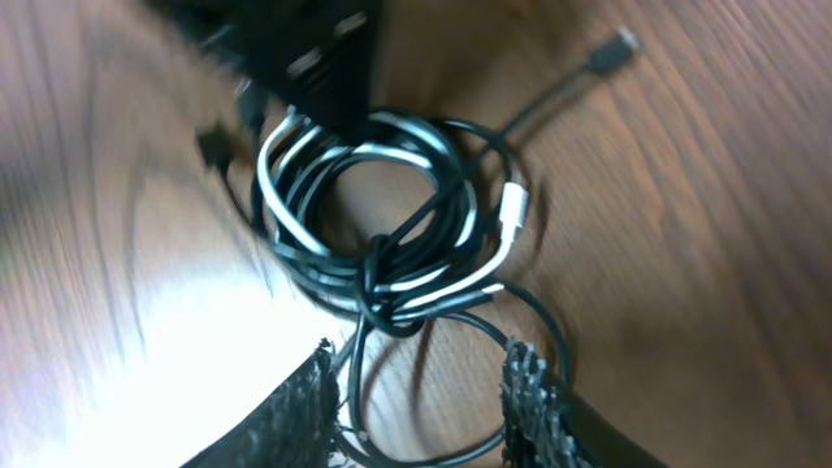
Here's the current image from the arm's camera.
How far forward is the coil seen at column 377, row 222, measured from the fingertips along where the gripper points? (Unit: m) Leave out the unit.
0.130
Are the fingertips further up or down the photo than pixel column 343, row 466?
up
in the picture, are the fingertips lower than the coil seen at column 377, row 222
yes
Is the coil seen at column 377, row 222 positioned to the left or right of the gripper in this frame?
left
